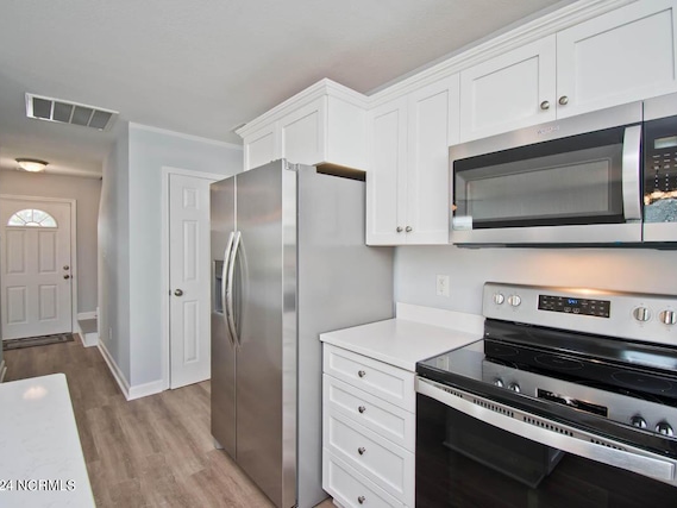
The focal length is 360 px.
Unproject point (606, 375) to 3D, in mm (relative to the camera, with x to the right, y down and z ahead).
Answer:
(962, 436, 1260)

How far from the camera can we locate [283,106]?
7.22 feet

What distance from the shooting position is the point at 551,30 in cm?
130

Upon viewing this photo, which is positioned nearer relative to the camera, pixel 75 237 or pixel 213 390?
pixel 213 390

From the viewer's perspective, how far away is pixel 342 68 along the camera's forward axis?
2106 mm

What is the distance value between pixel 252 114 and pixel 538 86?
219 centimetres

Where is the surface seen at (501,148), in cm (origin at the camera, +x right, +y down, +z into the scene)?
(65, -42, 141)

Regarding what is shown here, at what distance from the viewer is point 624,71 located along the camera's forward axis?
1141 millimetres

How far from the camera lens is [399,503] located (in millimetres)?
1474

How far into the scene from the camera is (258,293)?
6.25ft

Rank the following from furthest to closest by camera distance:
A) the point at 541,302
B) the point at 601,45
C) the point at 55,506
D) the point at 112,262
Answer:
the point at 112,262, the point at 541,302, the point at 601,45, the point at 55,506

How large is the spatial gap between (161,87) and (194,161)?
121 centimetres

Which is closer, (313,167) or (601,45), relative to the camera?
(601,45)

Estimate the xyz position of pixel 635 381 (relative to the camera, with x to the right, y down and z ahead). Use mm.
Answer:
(1015, 435, 1194)

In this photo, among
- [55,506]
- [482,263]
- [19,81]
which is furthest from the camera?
[19,81]

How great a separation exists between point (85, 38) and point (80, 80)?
596mm

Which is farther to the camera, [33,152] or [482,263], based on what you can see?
[33,152]

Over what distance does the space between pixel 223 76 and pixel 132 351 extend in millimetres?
2477

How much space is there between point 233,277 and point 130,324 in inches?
69.9

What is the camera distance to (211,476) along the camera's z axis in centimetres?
215

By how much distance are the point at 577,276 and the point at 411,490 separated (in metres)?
1.12

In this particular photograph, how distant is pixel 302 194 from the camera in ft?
5.89

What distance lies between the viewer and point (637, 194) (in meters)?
1.07
